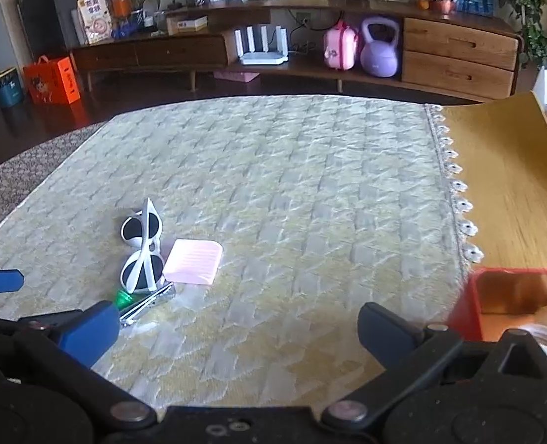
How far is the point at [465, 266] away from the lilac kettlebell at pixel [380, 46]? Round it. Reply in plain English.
The distance separating the point at [465, 266] and the lilac kettlebell at pixel [380, 46] is roughly 1.4 m.
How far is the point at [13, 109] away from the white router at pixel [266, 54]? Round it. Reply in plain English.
The distance separating the point at [13, 109] and the white router at pixel [266, 54] is roughly 2.0 m.
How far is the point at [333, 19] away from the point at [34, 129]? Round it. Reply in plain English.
The distance separating the point at [333, 19] and the point at [34, 129] is roughly 1.8 m.
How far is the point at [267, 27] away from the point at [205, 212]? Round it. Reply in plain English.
The distance separating the point at [267, 27] and the point at [205, 212] is roughly 1.7 m.
